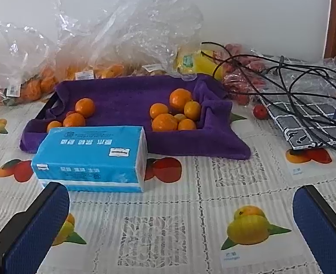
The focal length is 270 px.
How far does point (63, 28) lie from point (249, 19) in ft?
1.48

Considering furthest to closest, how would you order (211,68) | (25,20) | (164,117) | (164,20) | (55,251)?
(25,20), (211,68), (164,20), (164,117), (55,251)

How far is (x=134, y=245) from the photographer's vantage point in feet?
0.96

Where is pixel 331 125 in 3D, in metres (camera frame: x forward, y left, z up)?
(0.411, -0.292, 0.015)

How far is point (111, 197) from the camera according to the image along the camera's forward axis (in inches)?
13.99

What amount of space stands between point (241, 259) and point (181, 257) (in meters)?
0.07

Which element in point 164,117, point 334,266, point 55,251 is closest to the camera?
point 334,266

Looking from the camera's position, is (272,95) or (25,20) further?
(25,20)

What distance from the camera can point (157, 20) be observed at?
1.551ft

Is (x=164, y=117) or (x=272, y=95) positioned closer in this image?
(x=164, y=117)

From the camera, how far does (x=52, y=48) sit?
0.48 metres

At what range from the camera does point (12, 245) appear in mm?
69

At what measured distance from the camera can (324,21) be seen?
23.13 inches

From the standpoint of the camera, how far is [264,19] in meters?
0.60

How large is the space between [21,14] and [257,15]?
64.3 cm

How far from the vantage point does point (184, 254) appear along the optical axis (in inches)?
10.95

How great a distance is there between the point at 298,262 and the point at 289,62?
51.1cm

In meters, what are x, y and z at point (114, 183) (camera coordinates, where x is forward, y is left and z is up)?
(0.347, 0.071, -0.062)

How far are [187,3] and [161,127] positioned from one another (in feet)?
0.75

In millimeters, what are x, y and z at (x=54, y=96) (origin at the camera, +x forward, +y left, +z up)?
(543, 250, 84)

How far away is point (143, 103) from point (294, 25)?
45.5 cm

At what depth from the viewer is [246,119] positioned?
18.29 inches

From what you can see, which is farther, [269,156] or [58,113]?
[58,113]
